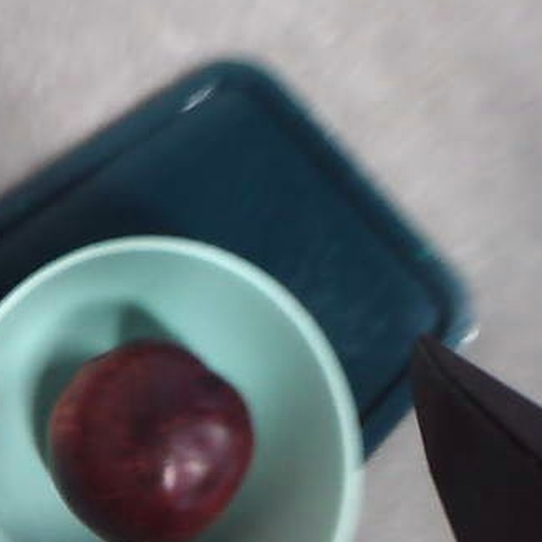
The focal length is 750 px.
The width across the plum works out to 6.0 cm.
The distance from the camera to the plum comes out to 21.7 cm.
